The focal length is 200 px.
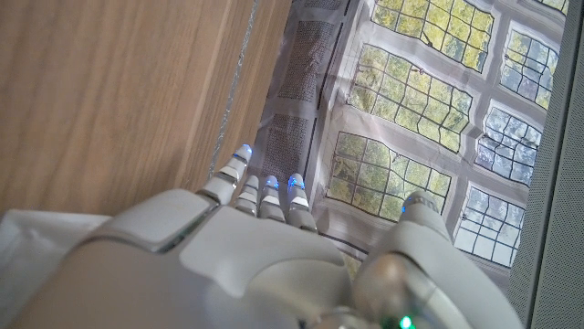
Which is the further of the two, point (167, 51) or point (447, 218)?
point (447, 218)

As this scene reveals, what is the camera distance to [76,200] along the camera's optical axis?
11.2 centimetres

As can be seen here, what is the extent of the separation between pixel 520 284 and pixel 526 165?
885mm

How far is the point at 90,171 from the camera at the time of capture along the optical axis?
116mm

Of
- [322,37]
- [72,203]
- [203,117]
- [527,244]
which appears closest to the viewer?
[72,203]

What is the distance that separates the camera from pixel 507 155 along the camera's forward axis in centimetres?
59.5

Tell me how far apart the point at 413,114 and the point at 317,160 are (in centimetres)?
27.5

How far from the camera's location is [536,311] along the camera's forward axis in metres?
0.99

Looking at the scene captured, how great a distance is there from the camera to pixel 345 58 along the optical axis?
1.697 feet

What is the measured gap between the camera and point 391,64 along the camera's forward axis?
0.52 m

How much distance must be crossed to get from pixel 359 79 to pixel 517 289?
139.5 cm

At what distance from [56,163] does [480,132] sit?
2.614 ft

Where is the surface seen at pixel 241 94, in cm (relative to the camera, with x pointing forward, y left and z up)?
(34.2, 9.2, 12.0)

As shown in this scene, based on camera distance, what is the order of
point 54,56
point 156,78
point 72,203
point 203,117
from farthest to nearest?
1. point 203,117
2. point 156,78
3. point 72,203
4. point 54,56

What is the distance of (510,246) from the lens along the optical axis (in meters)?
0.58

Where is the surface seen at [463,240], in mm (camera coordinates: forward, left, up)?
(555, -459, -175)

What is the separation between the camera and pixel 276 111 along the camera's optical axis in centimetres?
54.4

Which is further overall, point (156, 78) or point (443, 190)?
point (443, 190)

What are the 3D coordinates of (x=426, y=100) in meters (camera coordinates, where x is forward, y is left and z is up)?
(0.531, -0.343, 0.171)

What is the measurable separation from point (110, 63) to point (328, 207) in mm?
492

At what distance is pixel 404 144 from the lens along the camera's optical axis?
0.52 meters

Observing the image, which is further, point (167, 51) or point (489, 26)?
point (489, 26)

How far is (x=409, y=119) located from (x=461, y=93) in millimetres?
175
